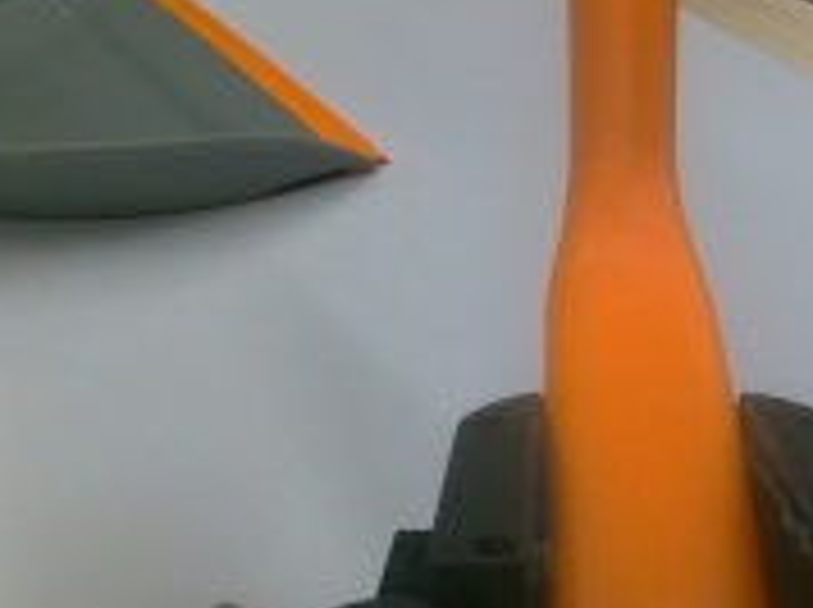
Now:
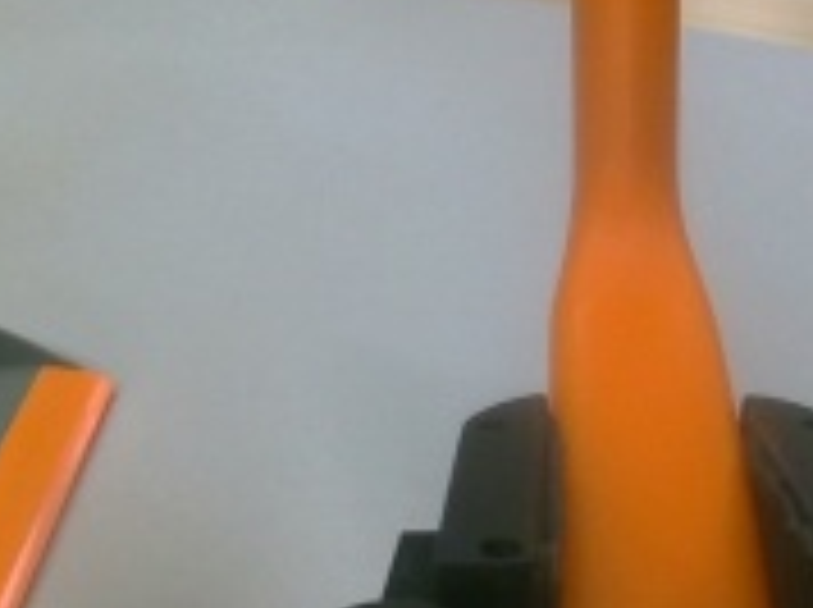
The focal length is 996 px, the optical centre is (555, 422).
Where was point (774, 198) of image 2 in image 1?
out of view
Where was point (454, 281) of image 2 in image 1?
hidden
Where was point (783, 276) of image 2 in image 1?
out of view
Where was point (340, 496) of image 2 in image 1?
hidden
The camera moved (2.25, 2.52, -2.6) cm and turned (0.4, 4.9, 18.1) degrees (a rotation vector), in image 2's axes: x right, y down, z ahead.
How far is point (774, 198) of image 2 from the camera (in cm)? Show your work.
In image 1: out of view, so can't triangulate
Depth ~ 28.4 cm
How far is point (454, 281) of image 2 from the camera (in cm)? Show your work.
In image 1: hidden, so can't triangulate
Depth ~ 26.9 cm
